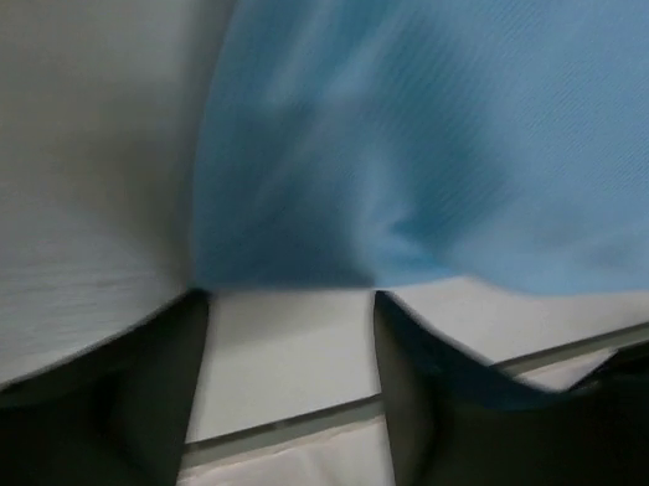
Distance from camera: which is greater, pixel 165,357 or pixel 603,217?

Pixel 603,217.

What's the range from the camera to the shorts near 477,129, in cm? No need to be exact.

12 cm.

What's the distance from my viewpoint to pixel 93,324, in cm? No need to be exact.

14 cm.

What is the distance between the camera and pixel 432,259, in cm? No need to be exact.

16 cm.

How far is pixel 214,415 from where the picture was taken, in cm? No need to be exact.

22 cm.

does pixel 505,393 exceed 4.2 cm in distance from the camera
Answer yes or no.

Yes.

